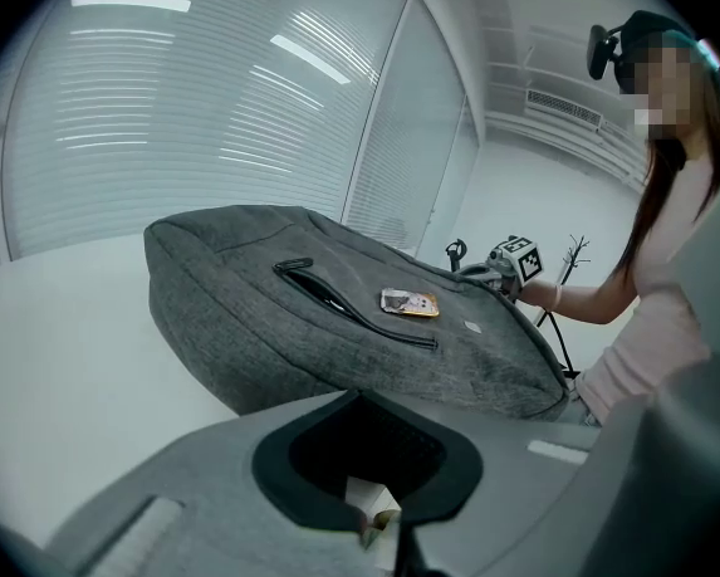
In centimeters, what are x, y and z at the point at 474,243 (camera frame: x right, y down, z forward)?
(156.6, -63.7, 237.3)

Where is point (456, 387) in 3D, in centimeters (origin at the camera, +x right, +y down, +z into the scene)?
(7.5, 7.5, 12.6)

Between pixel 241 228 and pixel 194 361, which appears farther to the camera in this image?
pixel 241 228

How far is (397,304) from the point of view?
0.217 metres

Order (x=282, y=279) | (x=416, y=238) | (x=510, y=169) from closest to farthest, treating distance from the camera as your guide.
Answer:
(x=282, y=279) < (x=416, y=238) < (x=510, y=169)

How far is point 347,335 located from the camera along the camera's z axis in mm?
143

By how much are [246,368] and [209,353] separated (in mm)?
24

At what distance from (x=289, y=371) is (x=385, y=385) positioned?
6.4 centimetres

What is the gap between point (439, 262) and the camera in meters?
2.548

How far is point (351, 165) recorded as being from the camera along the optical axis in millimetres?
719

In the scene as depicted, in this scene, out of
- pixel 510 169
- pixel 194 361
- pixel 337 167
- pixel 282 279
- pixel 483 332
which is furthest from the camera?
pixel 510 169

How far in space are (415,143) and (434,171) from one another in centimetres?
40.3

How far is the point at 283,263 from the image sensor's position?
0.560ft

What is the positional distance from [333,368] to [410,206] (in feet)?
4.417

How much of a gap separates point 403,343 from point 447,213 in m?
2.246

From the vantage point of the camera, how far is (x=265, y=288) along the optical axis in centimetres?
13.8

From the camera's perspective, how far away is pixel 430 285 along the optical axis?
0.293m

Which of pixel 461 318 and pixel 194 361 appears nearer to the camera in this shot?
pixel 194 361

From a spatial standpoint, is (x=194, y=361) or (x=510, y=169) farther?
(x=510, y=169)

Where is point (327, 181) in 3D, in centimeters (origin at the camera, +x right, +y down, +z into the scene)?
(-12.3, -40.9, 67.3)

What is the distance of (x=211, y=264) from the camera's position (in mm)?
118

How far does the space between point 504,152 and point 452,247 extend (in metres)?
1.863

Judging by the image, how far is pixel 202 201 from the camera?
0.389 m
